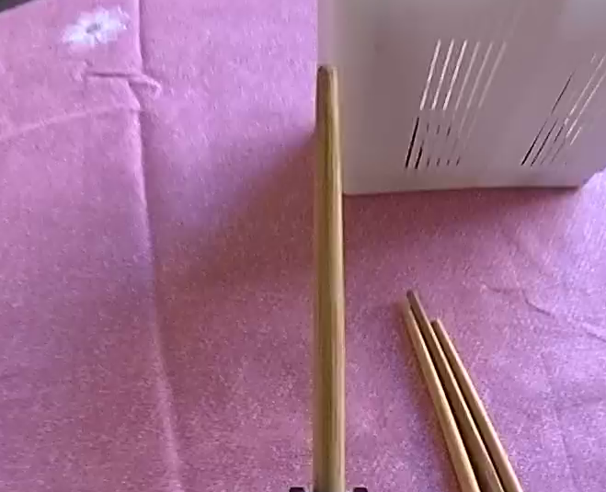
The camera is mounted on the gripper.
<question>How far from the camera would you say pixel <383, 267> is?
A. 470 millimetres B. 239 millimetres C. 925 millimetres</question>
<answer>B</answer>
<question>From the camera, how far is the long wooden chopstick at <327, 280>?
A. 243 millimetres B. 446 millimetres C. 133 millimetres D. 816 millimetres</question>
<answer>C</answer>
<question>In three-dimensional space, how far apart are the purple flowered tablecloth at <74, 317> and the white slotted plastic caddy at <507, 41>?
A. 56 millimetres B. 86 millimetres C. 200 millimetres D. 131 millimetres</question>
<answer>C</answer>
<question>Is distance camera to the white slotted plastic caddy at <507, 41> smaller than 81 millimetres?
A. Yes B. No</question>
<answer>B</answer>
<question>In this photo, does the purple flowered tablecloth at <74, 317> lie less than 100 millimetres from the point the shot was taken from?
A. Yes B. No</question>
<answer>B</answer>
